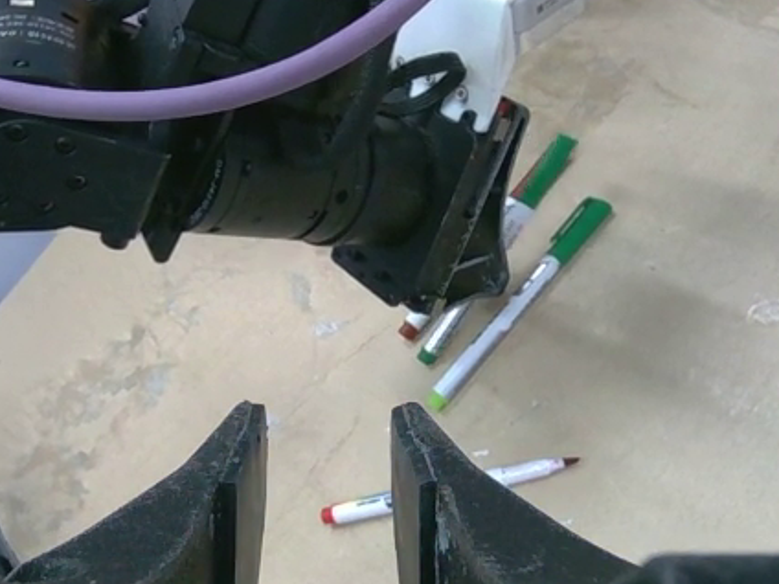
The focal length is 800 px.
**Question:** If the pen @ (588,215) were pushed to the left in the image, would it end up nearer the photo's centre?
**Answer:** yes

**Question:** Relative to the pen @ (588,215), is steering to the right a move away from or toward it?
**Answer:** toward

